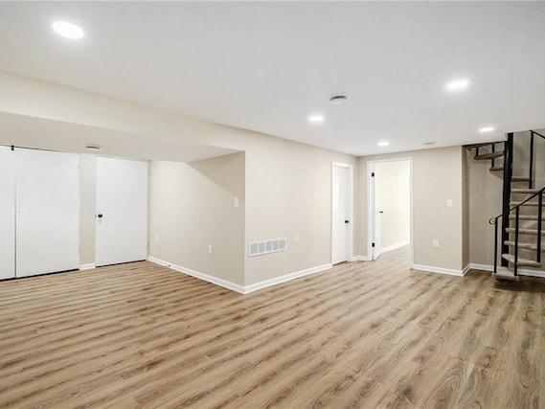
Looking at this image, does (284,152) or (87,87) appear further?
(284,152)

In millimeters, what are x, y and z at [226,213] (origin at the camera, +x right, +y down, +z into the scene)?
(-715, 134, 4265)

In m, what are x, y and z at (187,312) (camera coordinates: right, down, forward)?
(-1.02, 1.29, 3.28)

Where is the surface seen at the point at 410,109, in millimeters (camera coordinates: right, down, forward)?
(1509, -1042, 3129)

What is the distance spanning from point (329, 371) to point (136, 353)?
1.64 meters

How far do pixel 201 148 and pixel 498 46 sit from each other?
10.1 ft

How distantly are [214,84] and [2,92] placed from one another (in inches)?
66.8

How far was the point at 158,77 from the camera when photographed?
2282 millimetres

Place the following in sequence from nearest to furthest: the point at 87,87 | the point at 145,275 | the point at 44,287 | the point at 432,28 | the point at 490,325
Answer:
the point at 432,28 < the point at 87,87 < the point at 490,325 < the point at 44,287 < the point at 145,275

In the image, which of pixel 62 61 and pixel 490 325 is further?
pixel 490 325

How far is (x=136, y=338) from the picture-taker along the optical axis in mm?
2639

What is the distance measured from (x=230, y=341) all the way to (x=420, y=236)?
4464 mm

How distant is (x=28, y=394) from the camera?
183cm

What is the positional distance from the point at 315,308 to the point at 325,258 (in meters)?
2.08

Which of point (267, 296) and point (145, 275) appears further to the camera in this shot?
point (145, 275)

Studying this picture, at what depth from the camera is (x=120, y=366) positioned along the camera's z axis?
2.18 m

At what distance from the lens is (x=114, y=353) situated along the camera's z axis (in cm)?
236

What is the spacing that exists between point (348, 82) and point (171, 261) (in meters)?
4.60

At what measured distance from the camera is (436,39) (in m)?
1.80

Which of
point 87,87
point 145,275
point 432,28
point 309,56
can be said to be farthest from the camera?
point 145,275

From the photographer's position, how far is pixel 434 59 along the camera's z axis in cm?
206

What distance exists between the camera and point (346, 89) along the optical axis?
101 inches

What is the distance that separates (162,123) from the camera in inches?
121
